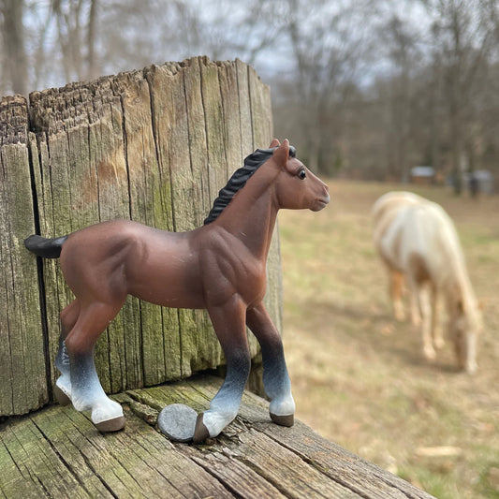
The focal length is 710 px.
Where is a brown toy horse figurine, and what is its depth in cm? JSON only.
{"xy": [184, 283], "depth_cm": 19.6}
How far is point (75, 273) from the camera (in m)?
0.195
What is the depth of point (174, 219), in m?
0.235
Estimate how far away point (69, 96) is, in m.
0.224
